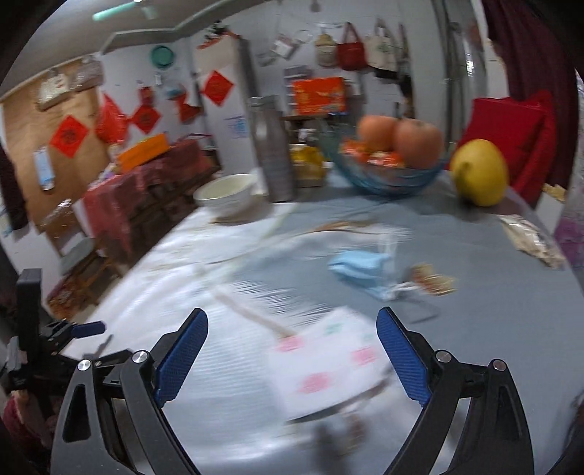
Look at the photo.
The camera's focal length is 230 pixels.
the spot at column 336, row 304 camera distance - 212 millimeters
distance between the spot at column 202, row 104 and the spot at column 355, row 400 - 2957 millimeters
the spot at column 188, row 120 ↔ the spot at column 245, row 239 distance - 2870 millimeters
